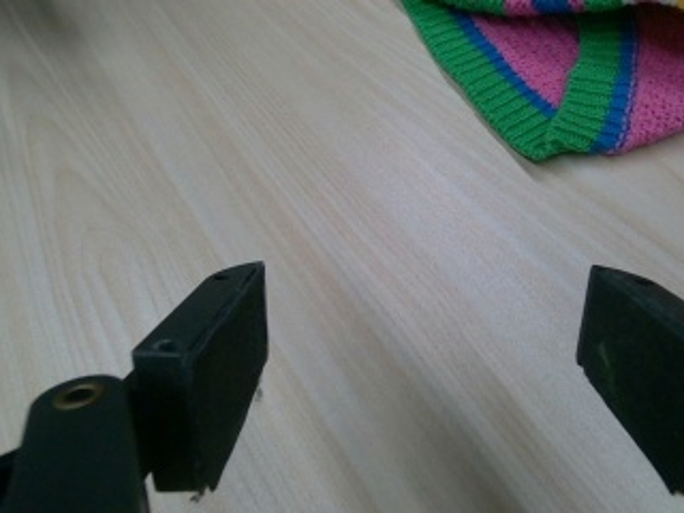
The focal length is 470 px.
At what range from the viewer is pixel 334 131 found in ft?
0.623

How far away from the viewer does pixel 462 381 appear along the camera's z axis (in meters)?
0.136

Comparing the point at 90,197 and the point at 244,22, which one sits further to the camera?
the point at 244,22

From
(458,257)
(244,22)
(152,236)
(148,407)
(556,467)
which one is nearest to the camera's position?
(148,407)

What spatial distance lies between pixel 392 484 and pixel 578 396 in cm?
5.8

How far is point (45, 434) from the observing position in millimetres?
57

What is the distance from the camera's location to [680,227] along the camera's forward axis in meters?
0.144

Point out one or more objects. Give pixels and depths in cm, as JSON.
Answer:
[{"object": "cloth", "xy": [608, 73], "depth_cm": 16.7}]

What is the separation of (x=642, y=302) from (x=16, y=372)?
18.9cm

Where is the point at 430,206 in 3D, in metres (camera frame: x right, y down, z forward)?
(0.032, -0.018, 0.166)

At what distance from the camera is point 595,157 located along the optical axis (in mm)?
162

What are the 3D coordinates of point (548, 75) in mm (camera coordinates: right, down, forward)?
(83, -72, 179)

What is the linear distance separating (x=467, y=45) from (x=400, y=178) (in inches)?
2.81

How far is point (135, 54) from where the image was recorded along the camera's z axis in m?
0.236

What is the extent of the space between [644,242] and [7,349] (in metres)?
0.221

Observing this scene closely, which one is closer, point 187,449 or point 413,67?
point 187,449

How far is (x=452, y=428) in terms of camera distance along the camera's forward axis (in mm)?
131

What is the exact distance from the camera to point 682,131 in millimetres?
160
